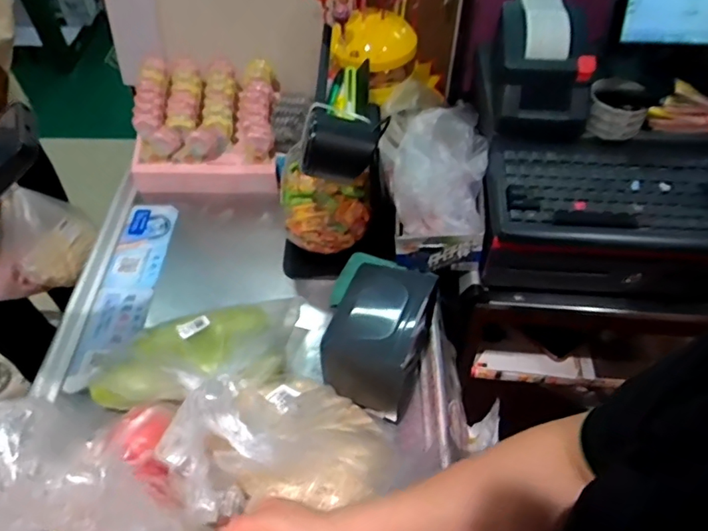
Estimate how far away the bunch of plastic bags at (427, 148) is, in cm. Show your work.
Edge pixels: (415, 79), (415, 237)
Real size: about 23.6 cm
Size in the image = 237 - 79 = 158 px
Focal length: about 530 px
Depth = focal length * real size / size in the image = 530 * 23.6 / 158 = 79.2 cm
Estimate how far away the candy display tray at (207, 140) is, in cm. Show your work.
Edge pixels: (133, 125), (271, 125)
Real size: about 23.3 cm
Size in the image = 271 - 133 = 138 px
Depth = focal length * real size / size in the image = 530 * 23.3 / 138 = 89.5 cm
